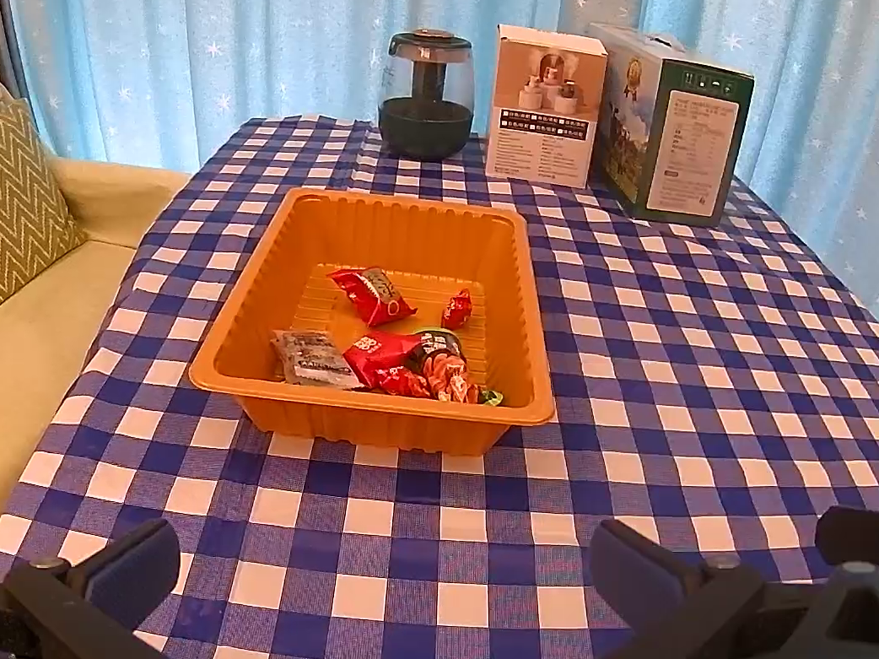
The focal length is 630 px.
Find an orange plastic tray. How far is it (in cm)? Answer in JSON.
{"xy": [513, 278], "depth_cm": 48.3}
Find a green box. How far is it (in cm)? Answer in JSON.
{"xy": [677, 126], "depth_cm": 62.5}
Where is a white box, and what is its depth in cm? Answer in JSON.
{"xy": [544, 105], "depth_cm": 70.8}
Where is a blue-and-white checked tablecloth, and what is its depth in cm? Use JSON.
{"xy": [698, 387], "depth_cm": 47.7}
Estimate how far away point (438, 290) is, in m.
0.561
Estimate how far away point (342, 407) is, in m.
0.357
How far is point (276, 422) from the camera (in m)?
0.408
